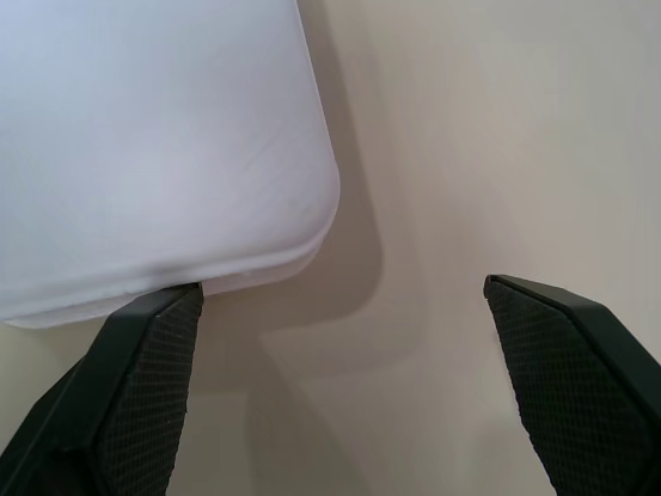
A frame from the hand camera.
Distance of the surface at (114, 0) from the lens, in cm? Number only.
10.0

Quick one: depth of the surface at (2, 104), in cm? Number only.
9.1

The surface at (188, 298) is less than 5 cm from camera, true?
no

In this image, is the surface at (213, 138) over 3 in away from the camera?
yes

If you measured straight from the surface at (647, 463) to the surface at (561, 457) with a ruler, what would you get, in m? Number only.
0.018

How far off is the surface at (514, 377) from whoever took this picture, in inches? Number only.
3.6

